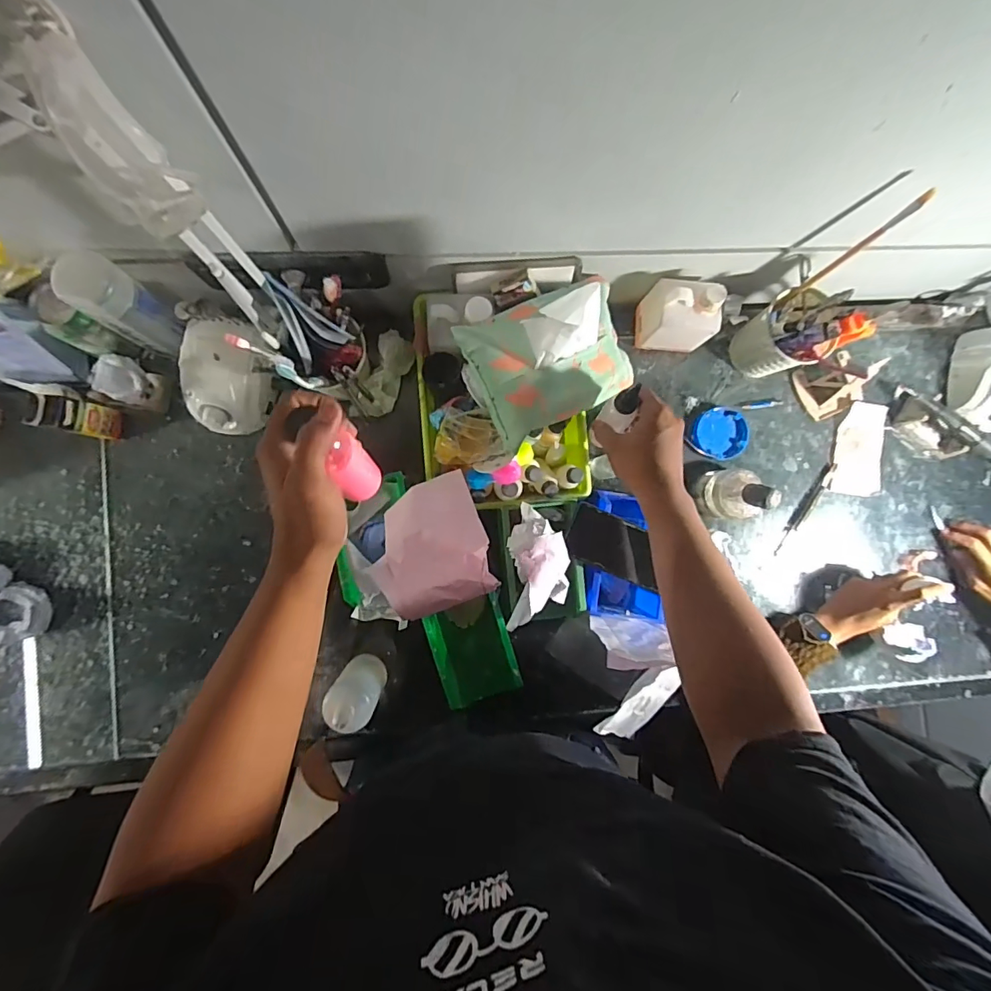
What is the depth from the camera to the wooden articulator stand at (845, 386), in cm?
74.1
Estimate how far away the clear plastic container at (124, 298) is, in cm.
57.9
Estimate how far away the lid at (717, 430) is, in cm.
74.2
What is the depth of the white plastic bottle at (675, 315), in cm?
68.7
